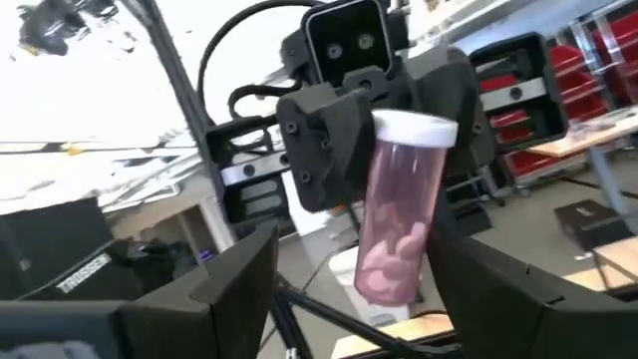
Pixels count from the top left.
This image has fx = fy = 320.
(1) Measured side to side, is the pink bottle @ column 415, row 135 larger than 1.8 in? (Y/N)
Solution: N
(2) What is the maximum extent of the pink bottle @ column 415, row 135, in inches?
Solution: Estimated 2.4 in.
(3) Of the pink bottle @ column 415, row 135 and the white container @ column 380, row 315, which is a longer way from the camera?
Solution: The white container is deeper.
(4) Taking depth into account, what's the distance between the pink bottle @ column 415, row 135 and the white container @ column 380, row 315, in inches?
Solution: Close to 100.9 in.
